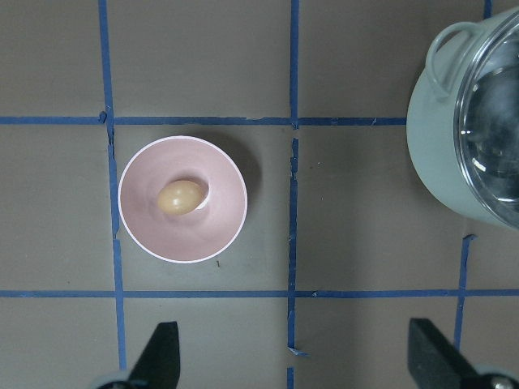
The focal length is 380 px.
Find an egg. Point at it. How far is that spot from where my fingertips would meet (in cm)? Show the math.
Where the fingertips would meet: at (290, 330), depth ≈ 16.0 cm
Egg: at (180, 197), depth ≈ 46.4 cm
Ahead = object depth − fingertip depth = 46.4 − 16.0 = 30.4 cm
Right of the fingertips ≈ -11.4 cm
Down from the fingertips ≈ -5.4 cm
Total distance = √(ahead² + right² + down²) = √(30.4² + (-11.4)² + (-5.4)²) = 32.9 cm
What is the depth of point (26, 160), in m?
0.489
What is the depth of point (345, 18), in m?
0.468
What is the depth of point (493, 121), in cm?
44.7
